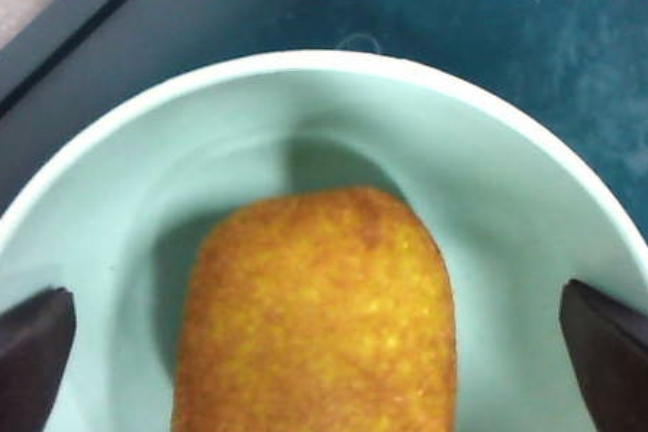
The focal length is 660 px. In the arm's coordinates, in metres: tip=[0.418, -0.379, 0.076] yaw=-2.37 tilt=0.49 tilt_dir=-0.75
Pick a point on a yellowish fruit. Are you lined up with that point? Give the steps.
Yellowish fruit: at (318, 339)
Where the gripper would land: (326, 302)
Gap right in the picture ≈ -0.001 m
Gap up in the picture ≈ -0.006 m
Picture right, in the arm's axes = (cos(yaw), sin(yaw)) = (cos(-2.37), sin(-2.37)) = (-0.717, -0.697)
Picture up, in the arm's axes = (-sin(yaw), cos(yaw)) = (0.697, -0.717)
Move = gap right * picture right + gap up * picture up = -0.001 * (-0.717, -0.697) + (-0.006) * (0.697, -0.717) = (-0.003, 0.005) m
Target = tip + move = (0.418, -0.379) + (-0.003, 0.005) = (0.415, -0.374) m
Length of the move = sqrt((-0.003)^2 + 0.005^2) = 0.006 m
Lined up (within 0.02 m)? 0.006 < 0.02, so yes
